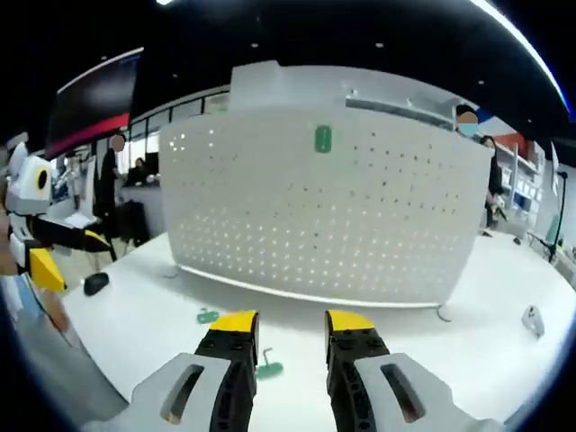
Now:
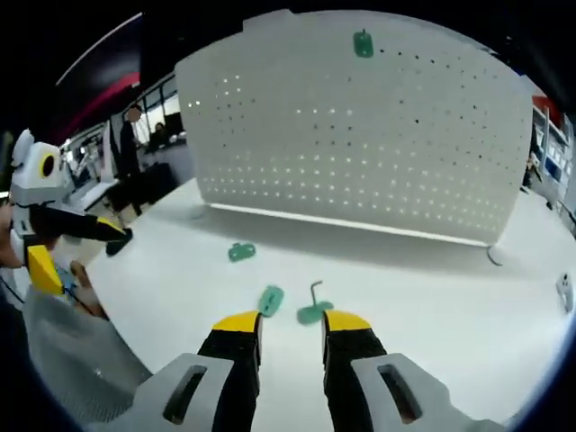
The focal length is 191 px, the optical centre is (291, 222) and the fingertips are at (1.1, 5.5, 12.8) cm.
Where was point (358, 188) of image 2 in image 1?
[316, 262]
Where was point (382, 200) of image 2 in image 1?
[338, 271]
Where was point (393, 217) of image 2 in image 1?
[349, 286]
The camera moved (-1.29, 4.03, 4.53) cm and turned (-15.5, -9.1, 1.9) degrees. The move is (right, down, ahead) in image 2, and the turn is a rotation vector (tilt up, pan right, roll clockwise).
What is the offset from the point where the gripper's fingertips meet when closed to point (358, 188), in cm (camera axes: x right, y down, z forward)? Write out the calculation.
Match in image 1: (316, 262)
Lens distortion: too large to triangulate
Depth by eye ~ 29.9 cm
Right of the camera ~ 11.1 cm
Down from the camera ~ -5.6 cm
From the fingertips = (right, down, depth) - fingertips = (11.1, -5.6, 29.9) - (1.1, 5.5, 12.8) = (10.0, -11.1, 17.1) cm
Between the fingers? no
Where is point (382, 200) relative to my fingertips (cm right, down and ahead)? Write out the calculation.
Match in image 1: (338, 271)
Lens distortion: too large to triangulate
Depth by eye ~ 29.4 cm
Right of the camera ~ 15.4 cm
Down from the camera ~ -3.8 cm
From the fingertips = (right, down, depth) - fingertips = (15.4, -3.8, 29.4) - (1.1, 5.5, 12.8) = (14.3, -9.3, 16.6) cm
Between the fingers? no
